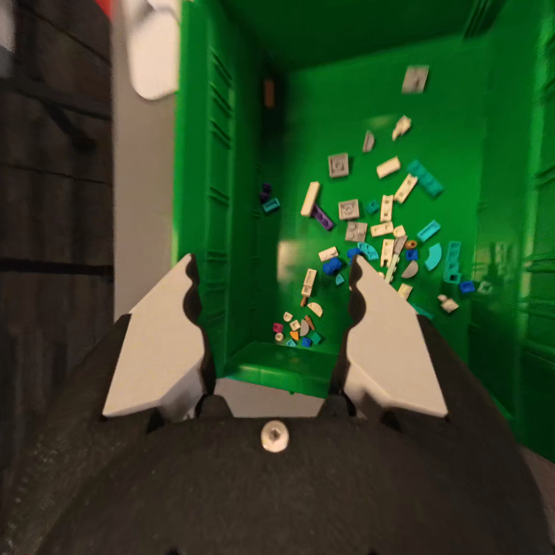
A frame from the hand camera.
A string stretched from the green bin at pixel column 207, row 180 to the dark floor at pixel column 54, row 180 would measure 199 centimetres.
From the lens, the dark floor at pixel column 54, row 180 is about 149 centimetres away.
From where the picture was taken, the point at column 153, row 210 is about 28 centimetres away.
For the point at column 521, row 373 versus the point at column 427, row 134, closer to the camera is the point at column 521, row 373.
